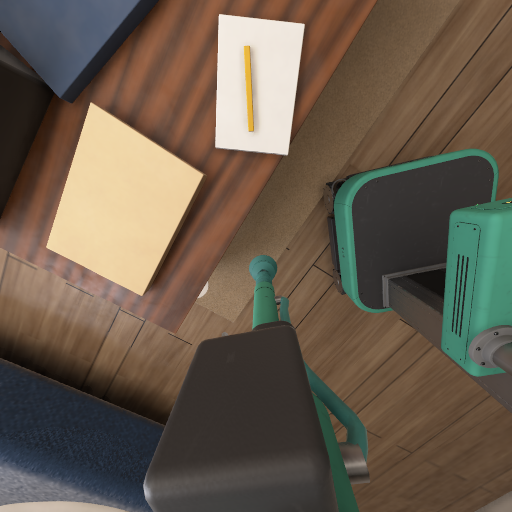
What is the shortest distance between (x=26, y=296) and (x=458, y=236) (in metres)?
1.794

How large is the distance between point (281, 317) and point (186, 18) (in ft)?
1.859

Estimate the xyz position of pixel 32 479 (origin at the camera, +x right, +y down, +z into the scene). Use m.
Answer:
(-0.898, 0.898, 0.796)

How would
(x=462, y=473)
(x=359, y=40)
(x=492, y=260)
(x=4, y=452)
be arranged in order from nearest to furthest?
(x=492, y=260) → (x=359, y=40) → (x=4, y=452) → (x=462, y=473)

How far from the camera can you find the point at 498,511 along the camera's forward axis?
5.200ft

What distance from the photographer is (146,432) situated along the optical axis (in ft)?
3.452

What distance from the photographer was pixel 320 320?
43.86 inches

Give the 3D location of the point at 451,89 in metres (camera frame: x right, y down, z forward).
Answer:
(0.771, -0.656, 0.781)

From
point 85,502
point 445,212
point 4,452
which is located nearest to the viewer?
point 445,212

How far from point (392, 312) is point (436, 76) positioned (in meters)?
1.060

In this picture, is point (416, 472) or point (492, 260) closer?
point (492, 260)

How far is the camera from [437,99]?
0.792 meters

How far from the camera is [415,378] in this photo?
48.67 inches

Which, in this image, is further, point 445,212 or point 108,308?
point 108,308

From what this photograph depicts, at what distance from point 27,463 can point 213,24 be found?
5.164 feet

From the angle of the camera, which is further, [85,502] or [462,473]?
[462,473]

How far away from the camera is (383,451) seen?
1452 mm

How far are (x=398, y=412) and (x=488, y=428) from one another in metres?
0.664

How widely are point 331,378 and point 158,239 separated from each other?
4.337 ft

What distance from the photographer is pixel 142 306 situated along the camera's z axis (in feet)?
1.864

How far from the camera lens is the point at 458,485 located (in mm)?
1568

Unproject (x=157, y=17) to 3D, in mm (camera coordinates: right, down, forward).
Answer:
(-186, -451, 375)

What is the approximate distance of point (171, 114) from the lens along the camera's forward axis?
423 millimetres
